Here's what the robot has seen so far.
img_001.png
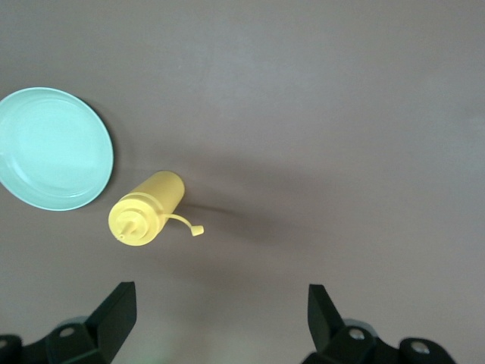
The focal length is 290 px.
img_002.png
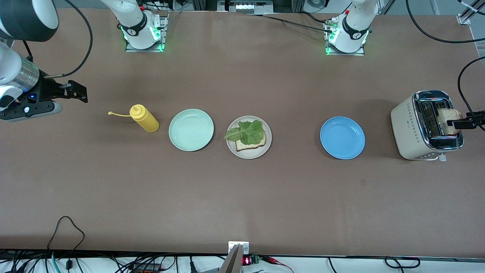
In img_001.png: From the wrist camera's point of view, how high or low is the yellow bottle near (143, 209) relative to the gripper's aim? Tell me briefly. Nudge it 7 millimeters up.
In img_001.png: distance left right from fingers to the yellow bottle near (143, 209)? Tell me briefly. 107 millimeters to the left to line up with the yellow bottle near (143, 209).
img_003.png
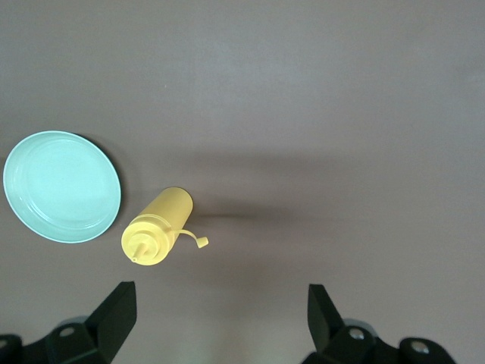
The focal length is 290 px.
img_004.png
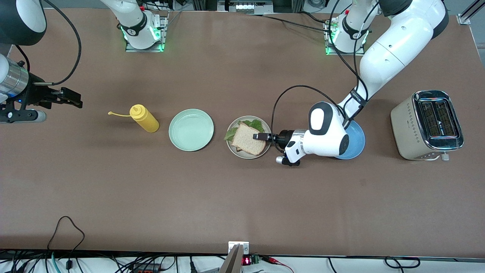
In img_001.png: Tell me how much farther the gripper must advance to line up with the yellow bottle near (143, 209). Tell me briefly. The yellow bottle near (143, 209) is 188 millimeters ahead.
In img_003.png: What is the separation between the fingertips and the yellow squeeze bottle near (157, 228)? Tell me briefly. The fingertips are 223 millimeters from the yellow squeeze bottle near (157, 228).
